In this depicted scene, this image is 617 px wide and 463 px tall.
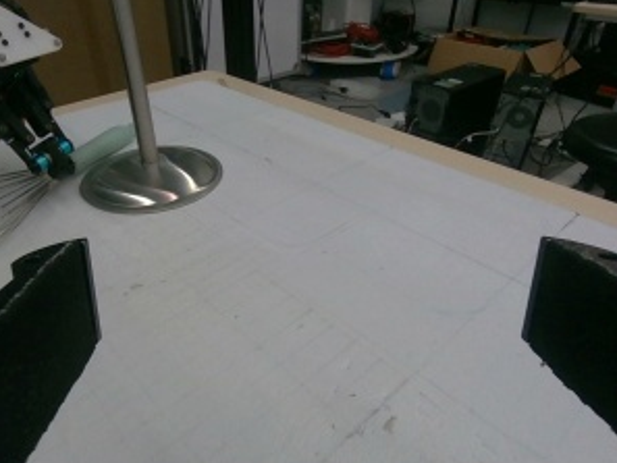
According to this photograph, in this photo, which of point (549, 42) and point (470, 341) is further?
point (549, 42)

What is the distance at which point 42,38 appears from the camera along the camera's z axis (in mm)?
342

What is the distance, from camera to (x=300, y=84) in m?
2.915

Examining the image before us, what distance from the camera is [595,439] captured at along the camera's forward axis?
0.240 meters

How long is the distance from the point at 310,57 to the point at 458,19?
1042 mm

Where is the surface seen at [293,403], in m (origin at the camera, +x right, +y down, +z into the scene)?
(-0.008, 0.095, 0.248)

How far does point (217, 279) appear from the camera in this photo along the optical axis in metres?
0.333

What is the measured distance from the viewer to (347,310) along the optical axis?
12.27 inches

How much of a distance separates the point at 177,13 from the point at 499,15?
218.4cm

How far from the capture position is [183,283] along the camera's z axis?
329mm

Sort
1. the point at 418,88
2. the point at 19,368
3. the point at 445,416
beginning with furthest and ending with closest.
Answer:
1. the point at 418,88
2. the point at 445,416
3. the point at 19,368

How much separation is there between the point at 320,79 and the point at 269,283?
9.379 feet

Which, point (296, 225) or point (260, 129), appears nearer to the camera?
point (296, 225)

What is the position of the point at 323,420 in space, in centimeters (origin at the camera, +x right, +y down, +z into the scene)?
(0.7, 10.1, 24.1)

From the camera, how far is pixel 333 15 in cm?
312.8

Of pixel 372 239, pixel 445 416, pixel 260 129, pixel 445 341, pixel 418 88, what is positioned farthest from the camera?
pixel 418 88

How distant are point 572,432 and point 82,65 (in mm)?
1820

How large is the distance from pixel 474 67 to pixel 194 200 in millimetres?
1828

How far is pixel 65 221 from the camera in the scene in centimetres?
39.6

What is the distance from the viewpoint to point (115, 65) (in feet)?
5.559

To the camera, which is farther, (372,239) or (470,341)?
(372,239)

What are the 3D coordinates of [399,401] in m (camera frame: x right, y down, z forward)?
(0.049, 0.093, 0.252)

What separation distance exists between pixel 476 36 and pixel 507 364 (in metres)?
2.824
